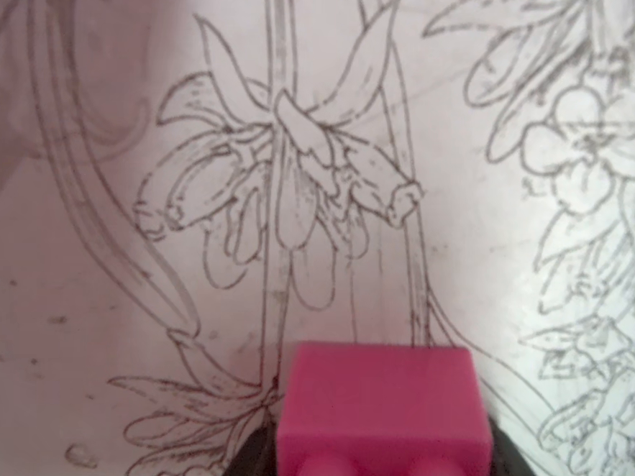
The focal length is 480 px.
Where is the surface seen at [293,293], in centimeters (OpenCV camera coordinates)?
(-0.4, 0.9, 8.8)

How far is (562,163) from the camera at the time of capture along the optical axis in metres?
0.07

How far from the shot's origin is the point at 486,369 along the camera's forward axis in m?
0.09

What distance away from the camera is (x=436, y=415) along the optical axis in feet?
0.25

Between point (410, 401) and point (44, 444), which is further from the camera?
point (44, 444)

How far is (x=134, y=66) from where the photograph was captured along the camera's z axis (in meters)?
0.07

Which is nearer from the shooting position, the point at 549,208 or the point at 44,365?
the point at 549,208

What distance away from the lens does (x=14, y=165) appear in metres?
0.08

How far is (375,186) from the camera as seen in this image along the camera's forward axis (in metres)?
0.08

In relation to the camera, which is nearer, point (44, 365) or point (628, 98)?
point (628, 98)

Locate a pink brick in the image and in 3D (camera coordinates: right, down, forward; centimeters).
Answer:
(380,401), at (1.1, 2.4, 8.1)

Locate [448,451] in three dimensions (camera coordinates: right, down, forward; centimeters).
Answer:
(2.0, 3.0, 7.5)

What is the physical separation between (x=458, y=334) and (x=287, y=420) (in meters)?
0.03

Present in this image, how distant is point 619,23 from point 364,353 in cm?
6.5

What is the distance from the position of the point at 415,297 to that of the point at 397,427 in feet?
0.07

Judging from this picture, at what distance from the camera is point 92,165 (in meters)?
0.08

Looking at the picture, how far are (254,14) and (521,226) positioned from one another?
5.2cm

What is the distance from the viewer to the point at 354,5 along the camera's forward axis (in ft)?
0.22
